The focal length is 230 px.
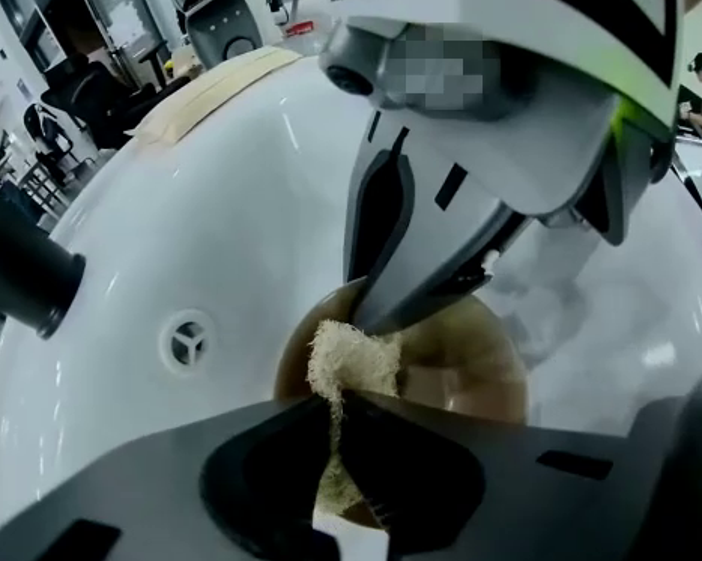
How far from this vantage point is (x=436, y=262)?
0.262 ft

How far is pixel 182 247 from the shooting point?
0.087m

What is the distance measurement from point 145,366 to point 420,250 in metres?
0.121

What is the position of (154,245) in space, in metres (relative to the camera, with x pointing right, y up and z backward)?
(-0.088, 0.016, -0.081)

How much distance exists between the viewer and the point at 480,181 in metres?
0.077

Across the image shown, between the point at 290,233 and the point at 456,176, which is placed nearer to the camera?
the point at 456,176

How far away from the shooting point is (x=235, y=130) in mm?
121

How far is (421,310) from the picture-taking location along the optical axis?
0.311ft

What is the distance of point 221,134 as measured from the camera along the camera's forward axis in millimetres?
117

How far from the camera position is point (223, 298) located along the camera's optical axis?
0.308 feet

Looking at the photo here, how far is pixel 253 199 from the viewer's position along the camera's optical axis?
108 mm

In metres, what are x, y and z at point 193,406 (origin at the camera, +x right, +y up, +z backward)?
(-0.064, -0.052, -0.073)

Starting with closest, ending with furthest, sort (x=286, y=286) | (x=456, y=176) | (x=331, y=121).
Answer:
(x=456, y=176) < (x=286, y=286) < (x=331, y=121)

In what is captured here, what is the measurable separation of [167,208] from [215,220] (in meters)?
0.026

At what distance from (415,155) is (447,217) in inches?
0.98

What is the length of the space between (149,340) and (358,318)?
9.9 cm

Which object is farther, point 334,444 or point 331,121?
point 331,121
